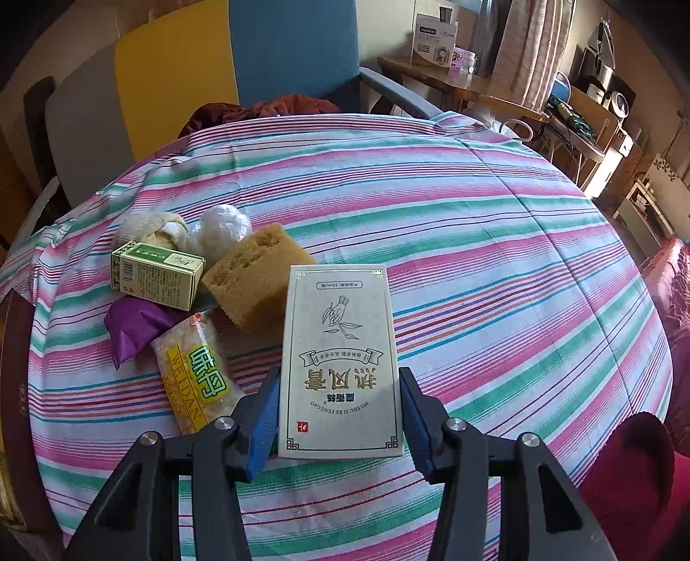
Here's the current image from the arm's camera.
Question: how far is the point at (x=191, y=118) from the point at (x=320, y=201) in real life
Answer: 444 millimetres

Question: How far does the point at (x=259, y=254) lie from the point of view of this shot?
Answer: 170 millimetres

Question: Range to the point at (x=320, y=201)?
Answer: 240 millimetres

